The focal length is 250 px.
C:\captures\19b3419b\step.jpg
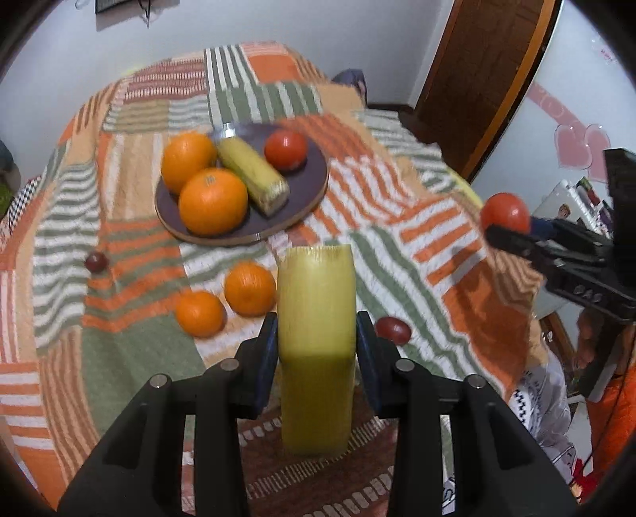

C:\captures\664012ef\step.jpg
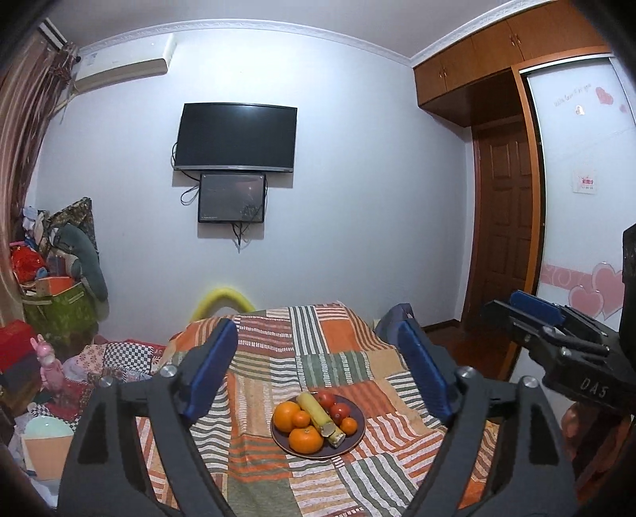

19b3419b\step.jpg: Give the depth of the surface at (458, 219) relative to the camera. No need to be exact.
Roughly 25 cm.
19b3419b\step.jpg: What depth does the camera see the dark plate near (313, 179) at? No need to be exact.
Roughly 25 cm.
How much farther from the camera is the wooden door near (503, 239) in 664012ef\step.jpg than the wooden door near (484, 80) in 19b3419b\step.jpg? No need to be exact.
53 cm.
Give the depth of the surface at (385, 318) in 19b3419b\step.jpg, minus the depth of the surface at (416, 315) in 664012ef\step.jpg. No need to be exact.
-184 cm.
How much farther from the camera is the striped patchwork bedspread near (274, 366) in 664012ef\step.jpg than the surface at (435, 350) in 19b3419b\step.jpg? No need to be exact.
47 cm.
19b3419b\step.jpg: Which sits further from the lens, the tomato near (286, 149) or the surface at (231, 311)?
The tomato near (286, 149).
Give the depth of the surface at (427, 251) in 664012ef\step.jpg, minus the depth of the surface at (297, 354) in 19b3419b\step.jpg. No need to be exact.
183 cm.
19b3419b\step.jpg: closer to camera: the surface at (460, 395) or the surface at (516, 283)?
The surface at (460, 395).
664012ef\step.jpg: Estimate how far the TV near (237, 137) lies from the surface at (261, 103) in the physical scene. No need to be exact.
Roughly 27 cm.
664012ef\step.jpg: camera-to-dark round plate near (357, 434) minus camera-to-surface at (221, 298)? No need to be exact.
Roughly -103 cm.
